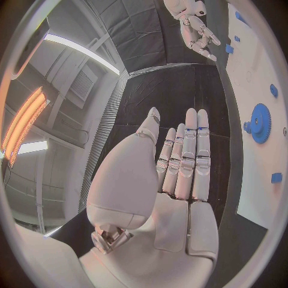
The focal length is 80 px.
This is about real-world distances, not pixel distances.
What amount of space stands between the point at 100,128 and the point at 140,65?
1.078 meters

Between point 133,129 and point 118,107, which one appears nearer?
point 133,129

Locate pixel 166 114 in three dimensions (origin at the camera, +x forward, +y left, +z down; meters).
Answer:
(0.769, -0.216, -0.247)

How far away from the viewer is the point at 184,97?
71.9 cm

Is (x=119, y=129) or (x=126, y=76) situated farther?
(x=126, y=76)

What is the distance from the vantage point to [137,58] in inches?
37.28

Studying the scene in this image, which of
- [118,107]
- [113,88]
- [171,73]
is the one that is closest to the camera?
[171,73]

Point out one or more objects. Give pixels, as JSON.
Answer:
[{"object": "orange-glowing strip lamp", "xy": [23, 123]}]

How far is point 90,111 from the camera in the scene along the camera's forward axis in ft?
5.029

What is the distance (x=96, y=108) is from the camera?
154.4 cm

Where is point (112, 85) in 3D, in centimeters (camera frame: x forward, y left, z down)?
(156.8, 74.1, -108.3)

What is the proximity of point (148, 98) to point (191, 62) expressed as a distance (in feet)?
2.523

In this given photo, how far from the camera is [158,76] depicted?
966mm

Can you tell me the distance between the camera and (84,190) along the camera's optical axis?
3.635ft

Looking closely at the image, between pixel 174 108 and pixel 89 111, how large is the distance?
1.792 metres

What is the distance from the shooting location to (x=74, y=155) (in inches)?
49.88

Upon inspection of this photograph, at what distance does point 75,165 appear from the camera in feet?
4.098

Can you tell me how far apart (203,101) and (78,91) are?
2244 mm
